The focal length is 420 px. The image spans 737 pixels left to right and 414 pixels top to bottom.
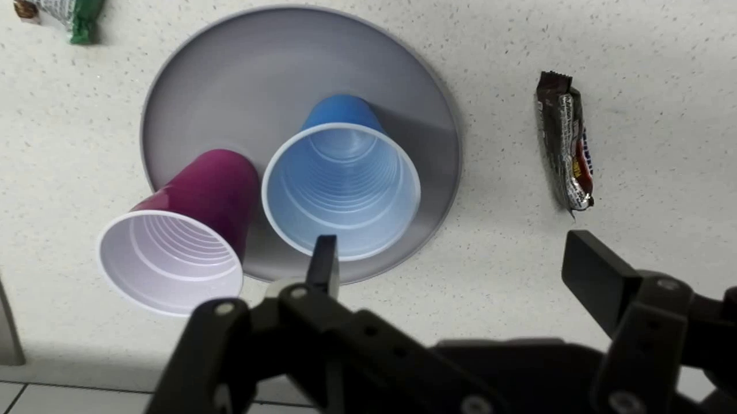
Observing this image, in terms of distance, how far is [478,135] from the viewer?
14.22 inches

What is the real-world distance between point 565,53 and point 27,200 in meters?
0.48

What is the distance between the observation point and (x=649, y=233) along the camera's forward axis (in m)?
0.43

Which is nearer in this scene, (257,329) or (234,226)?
(257,329)

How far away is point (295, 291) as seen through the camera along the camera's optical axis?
4.42 inches

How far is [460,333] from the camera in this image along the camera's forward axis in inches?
19.73

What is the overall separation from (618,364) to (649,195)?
0.39 meters

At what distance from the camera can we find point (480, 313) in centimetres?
48.4

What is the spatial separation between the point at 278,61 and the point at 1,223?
0.31 metres

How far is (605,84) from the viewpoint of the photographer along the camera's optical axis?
340 mm

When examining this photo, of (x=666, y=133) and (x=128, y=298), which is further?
(x=666, y=133)

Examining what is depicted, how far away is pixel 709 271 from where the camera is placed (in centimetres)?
45.9

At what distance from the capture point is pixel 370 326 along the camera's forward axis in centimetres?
9.1

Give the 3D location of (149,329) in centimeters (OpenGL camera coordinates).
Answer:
(-25.3, -14.5, -47.7)

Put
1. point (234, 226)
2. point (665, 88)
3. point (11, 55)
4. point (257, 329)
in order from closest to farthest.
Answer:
point (257, 329) < point (234, 226) < point (11, 55) < point (665, 88)

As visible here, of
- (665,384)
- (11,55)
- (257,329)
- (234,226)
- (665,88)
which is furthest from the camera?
(665,88)

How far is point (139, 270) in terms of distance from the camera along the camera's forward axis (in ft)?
0.98

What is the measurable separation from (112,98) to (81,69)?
0.03m

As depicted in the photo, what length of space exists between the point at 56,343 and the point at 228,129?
1.177ft

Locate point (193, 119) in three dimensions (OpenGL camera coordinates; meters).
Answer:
(-0.144, 0.067, -0.338)

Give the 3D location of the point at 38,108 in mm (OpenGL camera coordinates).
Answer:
(-265, 75, -334)

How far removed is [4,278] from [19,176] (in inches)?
5.35

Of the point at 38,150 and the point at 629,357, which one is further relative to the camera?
the point at 38,150
